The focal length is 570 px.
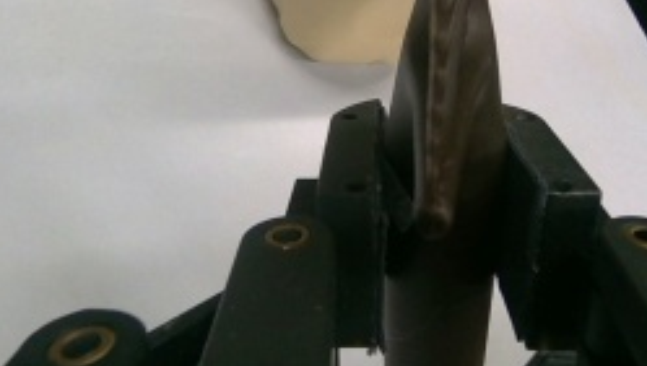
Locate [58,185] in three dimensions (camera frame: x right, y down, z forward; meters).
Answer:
(-0.083, 0.000, 0.185)

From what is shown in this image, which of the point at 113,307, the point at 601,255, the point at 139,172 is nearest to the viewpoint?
the point at 601,255

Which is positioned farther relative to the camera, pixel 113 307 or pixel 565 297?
pixel 113 307

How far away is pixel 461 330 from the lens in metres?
0.09

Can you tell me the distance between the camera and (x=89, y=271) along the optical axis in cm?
18.0

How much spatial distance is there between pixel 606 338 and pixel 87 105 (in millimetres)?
180

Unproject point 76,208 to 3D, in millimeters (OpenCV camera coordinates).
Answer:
(-77, 8, 185)

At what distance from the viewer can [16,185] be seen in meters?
0.18

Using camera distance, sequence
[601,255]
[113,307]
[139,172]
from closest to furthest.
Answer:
[601,255] → [113,307] → [139,172]

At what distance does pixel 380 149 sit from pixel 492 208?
0.02 metres

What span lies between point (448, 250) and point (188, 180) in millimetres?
141

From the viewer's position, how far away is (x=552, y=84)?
0.38 metres

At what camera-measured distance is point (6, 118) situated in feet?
0.60

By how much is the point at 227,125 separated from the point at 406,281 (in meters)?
0.15

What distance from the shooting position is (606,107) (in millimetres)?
411

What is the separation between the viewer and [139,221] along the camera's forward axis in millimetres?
194

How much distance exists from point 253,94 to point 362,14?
0.186 feet

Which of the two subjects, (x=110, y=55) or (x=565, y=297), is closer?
(x=565, y=297)

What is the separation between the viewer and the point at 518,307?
0.09 m

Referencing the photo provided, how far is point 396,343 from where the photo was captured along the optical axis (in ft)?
0.31

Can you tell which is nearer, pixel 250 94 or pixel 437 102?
pixel 437 102

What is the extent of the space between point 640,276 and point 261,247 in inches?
1.79

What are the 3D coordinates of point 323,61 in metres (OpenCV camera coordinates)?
(0.000, -0.056, 0.258)
